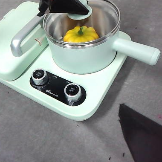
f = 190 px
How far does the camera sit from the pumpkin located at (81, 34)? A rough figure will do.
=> 42 centimeters
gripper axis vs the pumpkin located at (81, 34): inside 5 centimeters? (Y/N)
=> N
